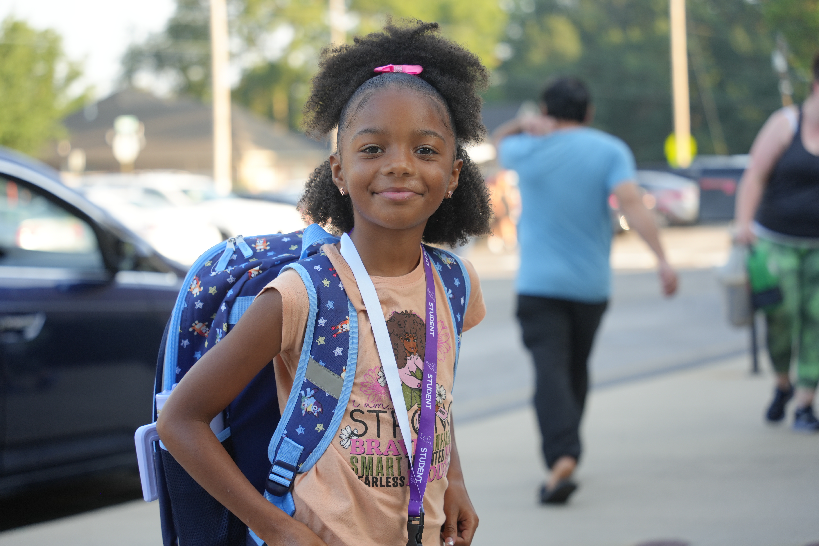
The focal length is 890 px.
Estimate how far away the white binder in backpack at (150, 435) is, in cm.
182.8
